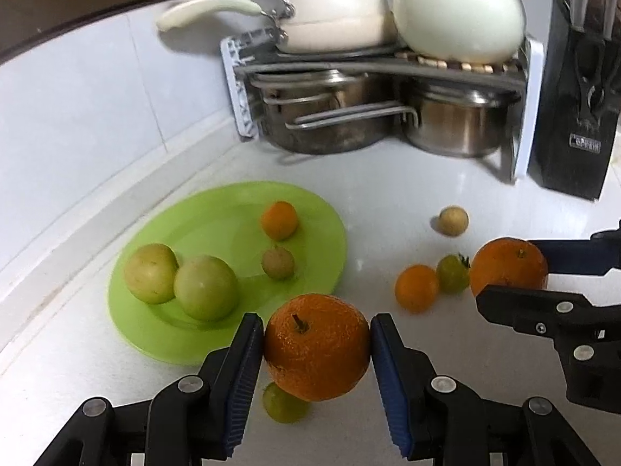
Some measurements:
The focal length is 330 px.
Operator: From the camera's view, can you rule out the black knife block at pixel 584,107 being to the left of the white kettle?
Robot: Yes.
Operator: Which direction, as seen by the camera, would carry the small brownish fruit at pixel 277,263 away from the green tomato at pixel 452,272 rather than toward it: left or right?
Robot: Left.
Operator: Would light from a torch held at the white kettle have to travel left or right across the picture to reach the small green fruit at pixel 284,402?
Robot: Left.
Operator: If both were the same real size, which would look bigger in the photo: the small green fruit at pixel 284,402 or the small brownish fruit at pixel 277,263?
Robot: The small green fruit.
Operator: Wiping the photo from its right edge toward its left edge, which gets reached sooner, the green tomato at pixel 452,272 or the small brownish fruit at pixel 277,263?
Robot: The green tomato.
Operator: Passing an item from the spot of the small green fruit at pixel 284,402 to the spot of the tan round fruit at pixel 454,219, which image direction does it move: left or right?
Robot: Right.
